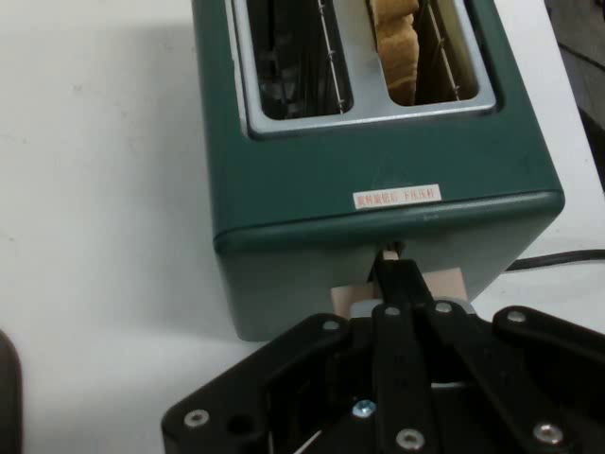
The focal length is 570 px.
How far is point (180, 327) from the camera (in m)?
0.336
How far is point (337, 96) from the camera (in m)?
0.232
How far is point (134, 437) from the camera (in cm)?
31.2
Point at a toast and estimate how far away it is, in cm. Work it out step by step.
Position in the image: (397, 47)
Edges: (378, 53), (418, 52)
Apparent size = √((418 − 378)² + (53 − 52)²) = 40 px
True size ≈ 1.6 cm
Depth = focal length × true size ÷ apparent size = 570 × 1.6 ÷ 40 = 22.8 cm
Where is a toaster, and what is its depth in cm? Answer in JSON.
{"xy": [378, 180], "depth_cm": 19.8}
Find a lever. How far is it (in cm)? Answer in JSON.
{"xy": [390, 254], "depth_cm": 20.3}
